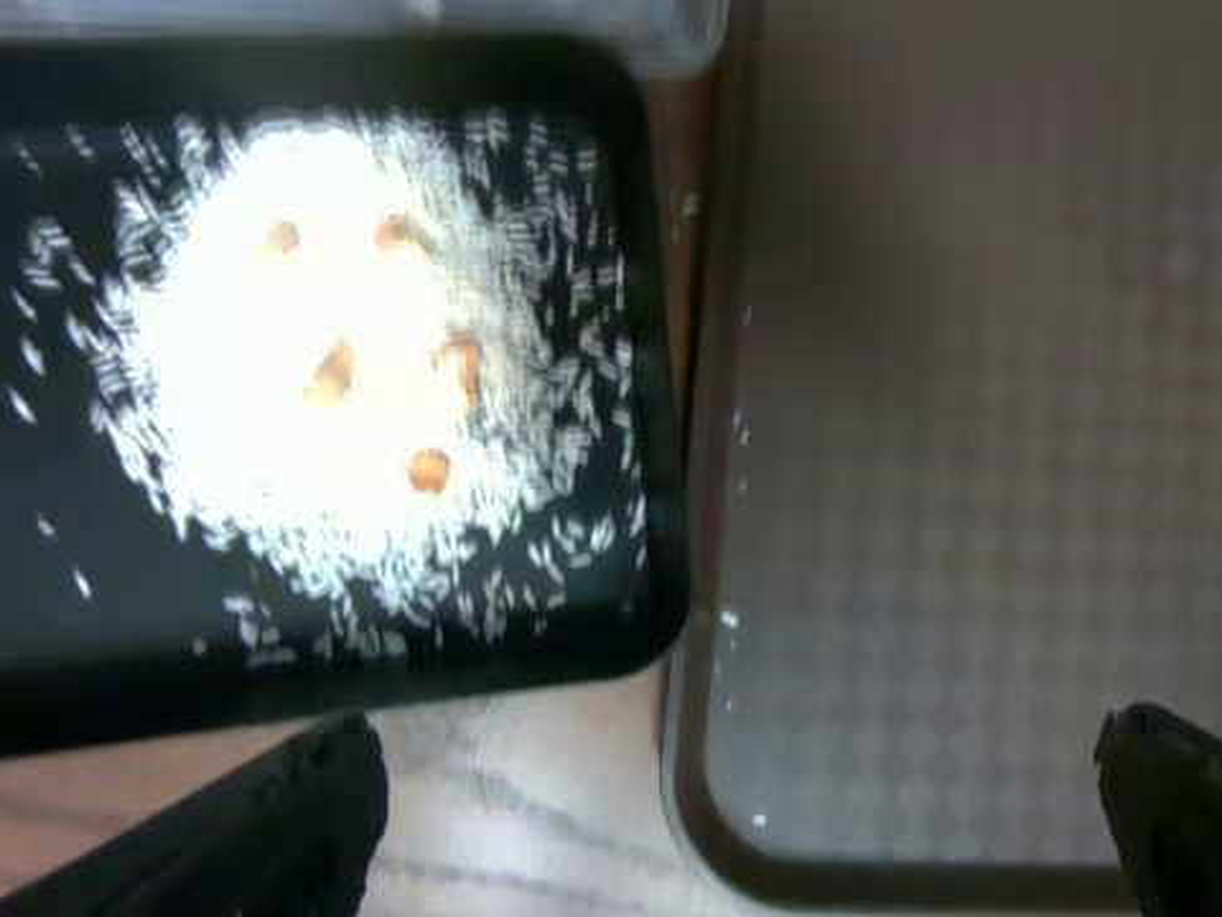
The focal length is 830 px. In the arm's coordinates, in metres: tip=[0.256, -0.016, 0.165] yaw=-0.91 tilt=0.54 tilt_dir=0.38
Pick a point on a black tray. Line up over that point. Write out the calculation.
Black tray: at (82, 645)
Where the gripper would land: (643, 598)
Offset right in the picture: about -0.165 m
Offset up in the picture: about -0.014 m
Picture right, in the arm's axes = (cos(yaw), sin(yaw)) = (cos(-0.91), sin(-0.91)) = (0.614, -0.790)
Picture up, in the arm's axes = (-sin(yaw), cos(yaw)) = (0.790, 0.614)
Move = offset right * picture right + offset up * picture up = -0.165 * (0.614, -0.790) + (-0.014) * (0.790, 0.614) = (-0.112, 0.122) m
Target = tip + move = (0.256, -0.016) + (-0.112, 0.122) = (0.144, 0.106) m
Length of the move = sqrt((-0.112)^2 + 0.122^2) = 0.166 m
Lined up before the move (within 0.02 m)? 0.166 >= 0.02, so no
